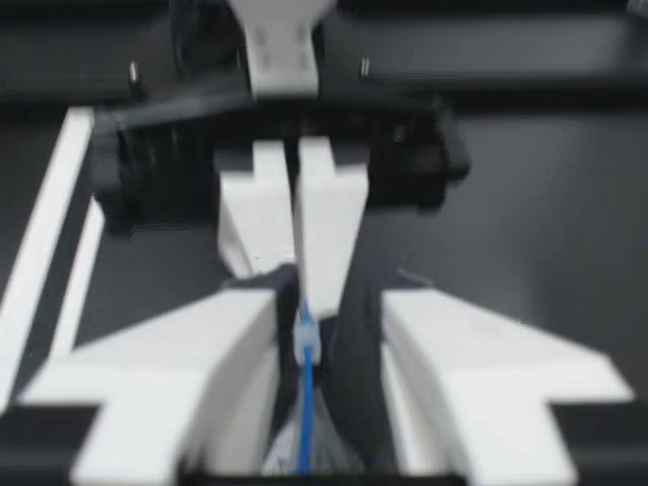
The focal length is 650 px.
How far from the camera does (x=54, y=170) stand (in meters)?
0.470

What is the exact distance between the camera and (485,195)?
0.466m

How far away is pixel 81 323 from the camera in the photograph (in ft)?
1.267

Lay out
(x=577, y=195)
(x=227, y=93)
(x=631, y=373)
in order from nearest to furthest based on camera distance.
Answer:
(x=227, y=93) → (x=631, y=373) → (x=577, y=195)

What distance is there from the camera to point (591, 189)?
0.473 meters

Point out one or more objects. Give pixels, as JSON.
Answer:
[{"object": "slider", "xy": [308, 339]}]

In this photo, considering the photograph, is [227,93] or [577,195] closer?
[227,93]

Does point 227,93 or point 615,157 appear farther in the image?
point 615,157

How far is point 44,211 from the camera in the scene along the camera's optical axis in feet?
1.455

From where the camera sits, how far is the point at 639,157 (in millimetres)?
498

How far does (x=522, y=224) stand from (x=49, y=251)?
0.320 m

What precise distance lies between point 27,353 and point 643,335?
36.5 cm

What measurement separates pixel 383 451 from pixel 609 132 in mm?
332

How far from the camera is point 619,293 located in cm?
41.1

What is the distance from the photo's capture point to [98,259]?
418 mm

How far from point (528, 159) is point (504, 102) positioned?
0.074 metres

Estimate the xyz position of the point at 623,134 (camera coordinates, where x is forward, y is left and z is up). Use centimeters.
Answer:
(51.6, -24.2, 9.5)

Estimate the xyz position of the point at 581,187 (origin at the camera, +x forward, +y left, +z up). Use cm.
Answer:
(47.4, -19.2, 4.8)
